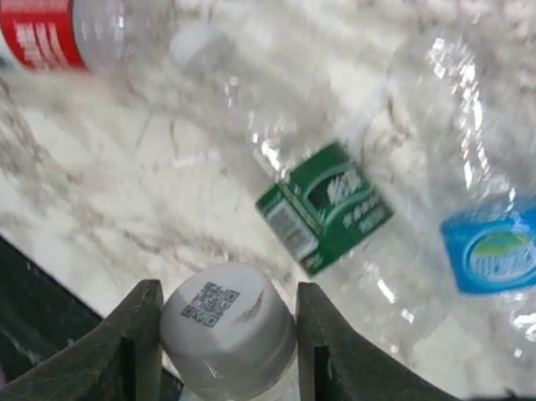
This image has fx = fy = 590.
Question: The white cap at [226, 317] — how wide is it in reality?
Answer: About 2.9 centimetres across.

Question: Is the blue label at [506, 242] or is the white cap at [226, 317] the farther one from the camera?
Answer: That's the blue label.

